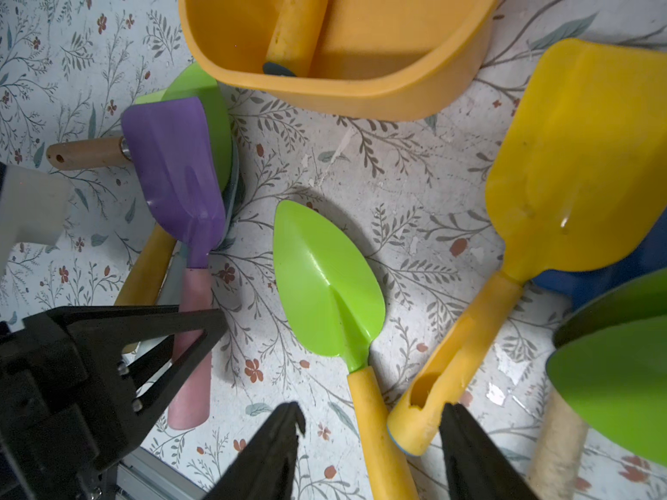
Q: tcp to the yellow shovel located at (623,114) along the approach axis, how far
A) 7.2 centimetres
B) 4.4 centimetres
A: A)
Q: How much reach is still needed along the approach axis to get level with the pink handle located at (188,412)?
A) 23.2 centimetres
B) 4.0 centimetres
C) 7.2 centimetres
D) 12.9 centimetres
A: C)
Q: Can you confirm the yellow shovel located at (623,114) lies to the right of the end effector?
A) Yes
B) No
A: A)
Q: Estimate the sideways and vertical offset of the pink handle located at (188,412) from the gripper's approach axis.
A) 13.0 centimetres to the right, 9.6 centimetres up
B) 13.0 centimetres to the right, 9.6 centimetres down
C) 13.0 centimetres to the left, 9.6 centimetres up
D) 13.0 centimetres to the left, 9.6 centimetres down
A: D)
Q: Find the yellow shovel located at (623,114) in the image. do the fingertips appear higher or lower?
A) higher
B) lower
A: B)
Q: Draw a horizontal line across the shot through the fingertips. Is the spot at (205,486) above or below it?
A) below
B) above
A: A)
